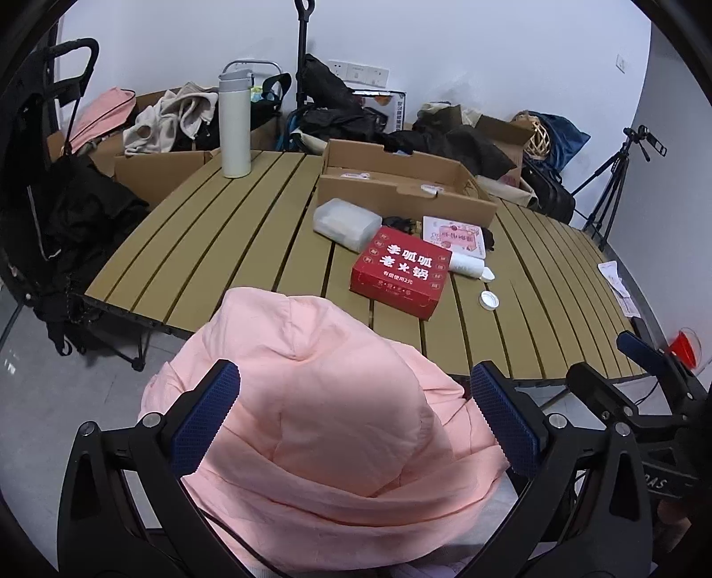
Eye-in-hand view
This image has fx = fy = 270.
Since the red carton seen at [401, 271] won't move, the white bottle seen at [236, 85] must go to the right in the image to meet it.
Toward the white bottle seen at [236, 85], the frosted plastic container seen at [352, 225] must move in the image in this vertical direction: up.
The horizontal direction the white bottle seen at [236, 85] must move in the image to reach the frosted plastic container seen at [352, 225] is right.
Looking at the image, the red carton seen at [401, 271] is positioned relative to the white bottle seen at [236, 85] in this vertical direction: down.
